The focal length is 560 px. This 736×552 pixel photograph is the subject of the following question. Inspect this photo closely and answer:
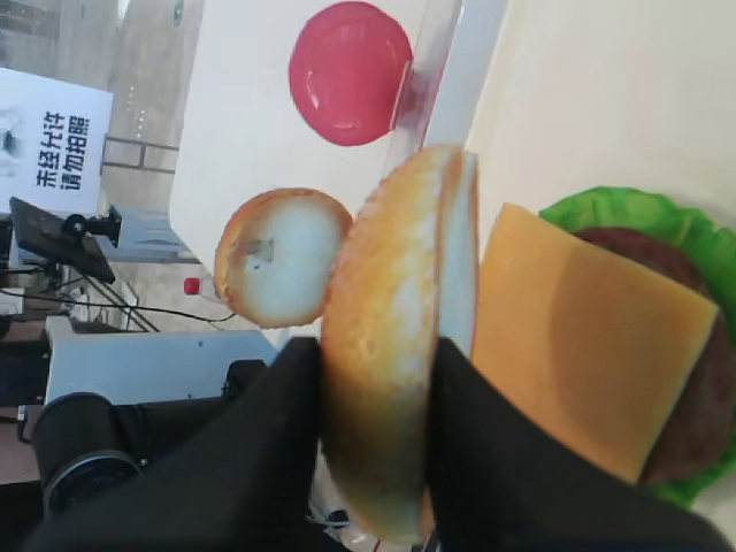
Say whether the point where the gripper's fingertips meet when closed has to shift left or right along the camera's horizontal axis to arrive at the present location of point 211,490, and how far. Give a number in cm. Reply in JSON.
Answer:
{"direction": "left", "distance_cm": 1.8}

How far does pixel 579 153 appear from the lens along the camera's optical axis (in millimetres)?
262

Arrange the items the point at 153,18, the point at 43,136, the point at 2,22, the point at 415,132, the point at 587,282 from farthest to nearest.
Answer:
the point at 2,22 > the point at 153,18 > the point at 43,136 > the point at 415,132 > the point at 587,282

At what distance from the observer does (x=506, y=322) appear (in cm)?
22.0

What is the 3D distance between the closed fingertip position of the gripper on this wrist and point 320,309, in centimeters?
25.6

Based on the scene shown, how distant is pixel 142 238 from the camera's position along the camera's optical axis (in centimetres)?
120.1

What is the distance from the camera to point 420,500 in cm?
11.1

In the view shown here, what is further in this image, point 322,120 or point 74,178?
point 74,178

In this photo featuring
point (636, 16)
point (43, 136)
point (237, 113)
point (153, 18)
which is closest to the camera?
point (636, 16)

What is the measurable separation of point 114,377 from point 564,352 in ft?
2.855

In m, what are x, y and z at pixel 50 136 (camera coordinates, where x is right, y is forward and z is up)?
(-1.428, 2.516, 0.541)

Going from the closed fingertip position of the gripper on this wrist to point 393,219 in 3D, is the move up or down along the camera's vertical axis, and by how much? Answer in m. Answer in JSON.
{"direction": "up", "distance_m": 0.033}

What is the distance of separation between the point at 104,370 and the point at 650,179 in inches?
34.63

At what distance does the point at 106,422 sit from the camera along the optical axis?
0.429 m

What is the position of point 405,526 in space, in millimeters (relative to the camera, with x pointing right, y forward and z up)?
(7, 113, -53)

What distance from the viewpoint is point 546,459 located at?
2.85 inches

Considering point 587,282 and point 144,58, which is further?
point 144,58

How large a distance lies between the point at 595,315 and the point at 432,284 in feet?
0.368

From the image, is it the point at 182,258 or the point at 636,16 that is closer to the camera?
the point at 636,16

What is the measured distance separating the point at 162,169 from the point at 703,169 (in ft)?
11.004

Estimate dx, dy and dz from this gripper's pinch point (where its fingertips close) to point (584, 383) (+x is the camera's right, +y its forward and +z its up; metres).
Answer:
(0.074, 0.072, -0.018)

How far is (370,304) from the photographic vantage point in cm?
10.3

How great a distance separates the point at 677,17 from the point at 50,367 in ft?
2.986

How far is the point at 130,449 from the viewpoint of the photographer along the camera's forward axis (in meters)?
0.413

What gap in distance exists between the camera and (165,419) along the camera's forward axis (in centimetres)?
44.6

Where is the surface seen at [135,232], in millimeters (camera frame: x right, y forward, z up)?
(-494, 1181, 53)

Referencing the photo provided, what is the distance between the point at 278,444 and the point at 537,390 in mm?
151
